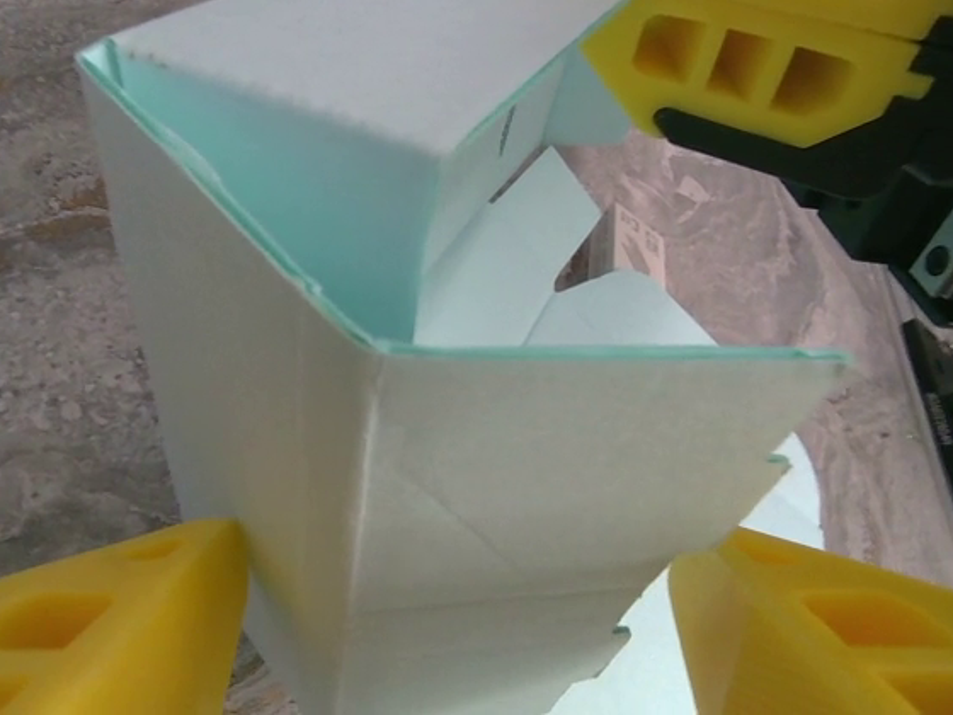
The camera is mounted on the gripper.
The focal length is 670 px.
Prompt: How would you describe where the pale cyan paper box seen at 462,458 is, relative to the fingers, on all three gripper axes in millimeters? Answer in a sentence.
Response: The end effector reaches the pale cyan paper box seen at 462,458 with its fingertips after moving 0 millimetres right, 35 millimetres up and 22 millimetres back.

